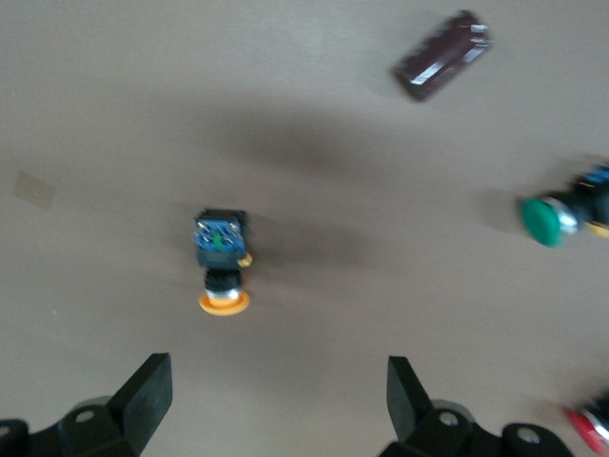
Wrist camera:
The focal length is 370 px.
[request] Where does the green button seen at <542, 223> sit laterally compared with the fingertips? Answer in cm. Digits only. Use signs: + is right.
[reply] 18.4
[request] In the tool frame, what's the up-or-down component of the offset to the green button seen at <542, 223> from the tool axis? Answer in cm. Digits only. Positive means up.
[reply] 5.2
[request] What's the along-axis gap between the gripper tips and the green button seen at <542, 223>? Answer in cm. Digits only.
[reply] 10.7
